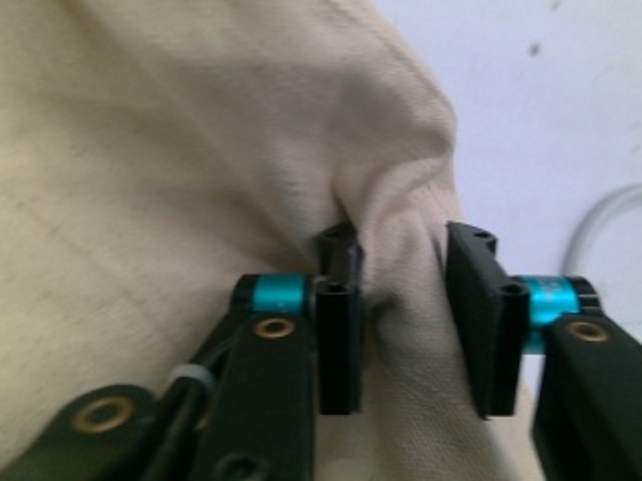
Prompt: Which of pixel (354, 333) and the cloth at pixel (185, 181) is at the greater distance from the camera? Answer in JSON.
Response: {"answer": "cloth at pixel (185, 181)"}

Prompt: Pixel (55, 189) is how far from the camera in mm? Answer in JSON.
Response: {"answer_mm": 117}

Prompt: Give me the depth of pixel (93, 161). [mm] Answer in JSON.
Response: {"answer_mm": 103}

